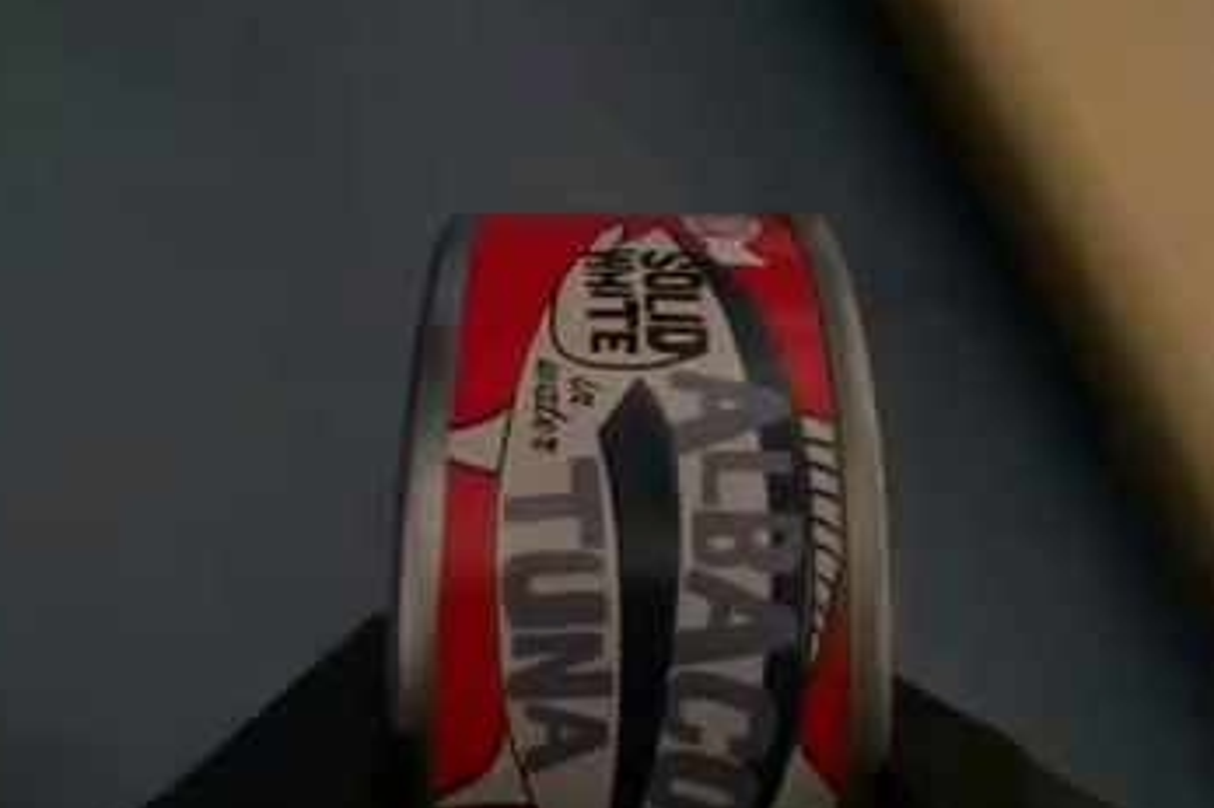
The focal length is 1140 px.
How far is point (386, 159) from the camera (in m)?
0.219
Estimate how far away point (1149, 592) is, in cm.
22.9
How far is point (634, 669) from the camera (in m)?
0.076
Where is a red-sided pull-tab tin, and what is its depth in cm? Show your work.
Position in the image: (645, 575)
Endpoints: (397, 648), (886, 648)
Size in the image = 886 - 397 = 489 px
Actual size ≈ 3.4 cm
Distance = focal length * actual size / size in the image = 1140 * 3.4 / 489 = 7.9 cm
